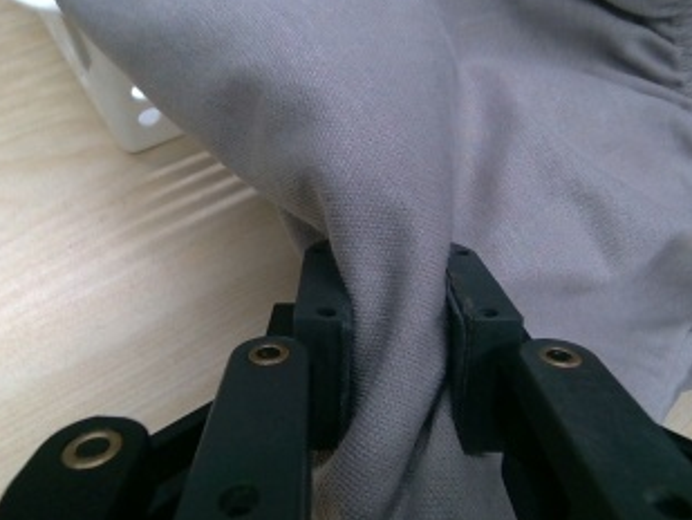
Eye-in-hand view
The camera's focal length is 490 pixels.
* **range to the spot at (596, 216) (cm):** 13.2
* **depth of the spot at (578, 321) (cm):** 12.9
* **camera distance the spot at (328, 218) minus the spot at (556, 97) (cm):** -6.8
